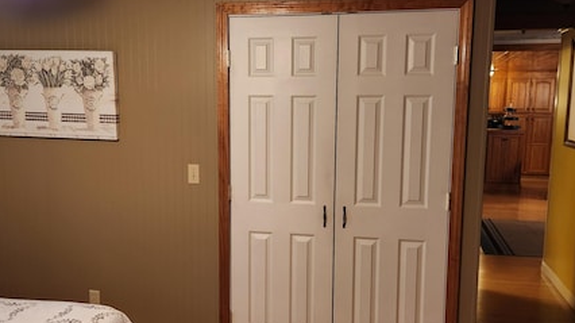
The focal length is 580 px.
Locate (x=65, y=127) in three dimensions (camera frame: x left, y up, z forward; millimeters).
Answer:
(1278, 193, 3324)

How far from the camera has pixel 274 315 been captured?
326 cm

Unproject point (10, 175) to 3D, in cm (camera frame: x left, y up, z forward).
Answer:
(167, -8, 346)

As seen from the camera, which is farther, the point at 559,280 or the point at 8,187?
the point at 559,280

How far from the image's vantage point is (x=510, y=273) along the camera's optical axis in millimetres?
5317

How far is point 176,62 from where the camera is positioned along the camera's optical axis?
3.22 metres

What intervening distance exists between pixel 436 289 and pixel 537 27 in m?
1.76

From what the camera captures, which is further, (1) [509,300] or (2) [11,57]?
(1) [509,300]

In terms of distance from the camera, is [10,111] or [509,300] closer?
[10,111]

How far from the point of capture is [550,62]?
11129mm

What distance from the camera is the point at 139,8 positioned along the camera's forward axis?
322cm

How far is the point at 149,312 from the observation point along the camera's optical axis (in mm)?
3410

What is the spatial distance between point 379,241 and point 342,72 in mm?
917

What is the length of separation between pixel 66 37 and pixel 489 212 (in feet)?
21.3

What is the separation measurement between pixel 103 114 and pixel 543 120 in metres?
9.81

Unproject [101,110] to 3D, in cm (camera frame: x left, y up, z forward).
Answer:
(105, 29, 328)

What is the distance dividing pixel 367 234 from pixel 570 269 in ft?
7.63

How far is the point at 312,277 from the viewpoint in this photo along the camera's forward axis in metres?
3.20

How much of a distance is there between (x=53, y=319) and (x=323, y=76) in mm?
1741

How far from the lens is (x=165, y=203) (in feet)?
10.9

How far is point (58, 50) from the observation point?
330 centimetres
